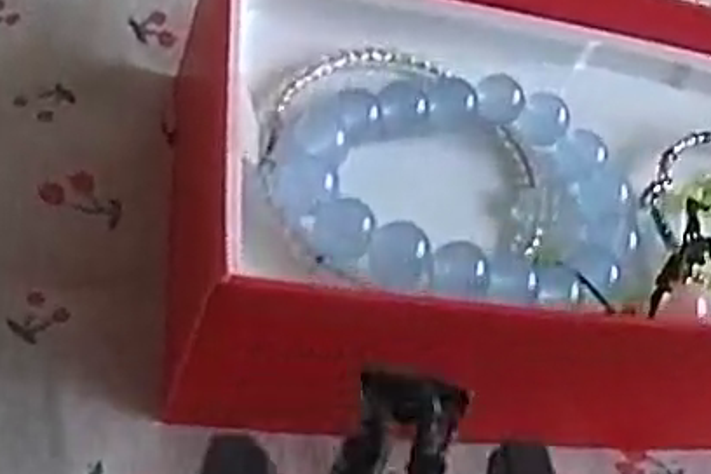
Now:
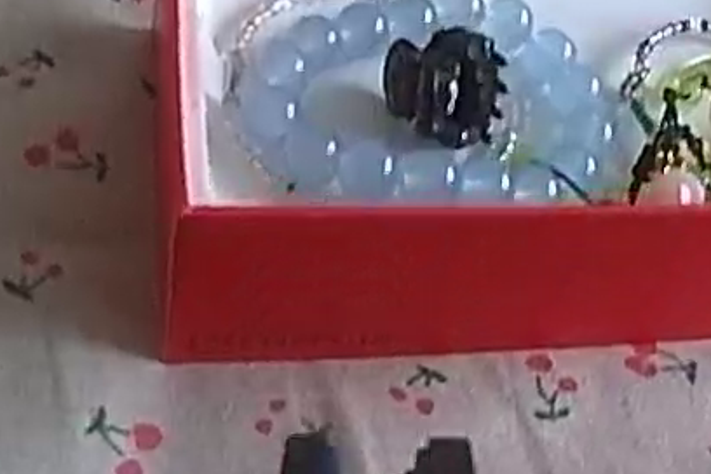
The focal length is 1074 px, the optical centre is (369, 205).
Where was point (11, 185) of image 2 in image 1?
[22, 221]
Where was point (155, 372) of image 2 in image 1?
[155, 431]
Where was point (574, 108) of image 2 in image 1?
[601, 212]
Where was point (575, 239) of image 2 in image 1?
[597, 347]
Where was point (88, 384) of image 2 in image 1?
[86, 437]
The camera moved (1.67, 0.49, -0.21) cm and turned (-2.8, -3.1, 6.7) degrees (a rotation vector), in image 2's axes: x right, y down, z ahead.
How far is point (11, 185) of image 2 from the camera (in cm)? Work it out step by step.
Same point in image 1: (22, 221)
Lens distortion: too large to triangulate
Depth ≈ 22.5 cm
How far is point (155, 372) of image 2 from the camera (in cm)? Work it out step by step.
Same point in image 1: (155, 431)
Lens distortion: small
With the camera's turn undone = (155, 431) rotated by (2.8, 3.1, -6.7) degrees = (241, 395)
Parallax in x = 241 - 155 = 86 px
Pixels from centre = 241 - 369 = -128 px
Depth = (focal length * move right - pixels from centre * move ahead) / parallax = (1074 * 1.67 - (-128) * (-0.21)) / 86 = (1793.58 - 26.88) / 86 = 1766.7 / 86 = 20.5 cm
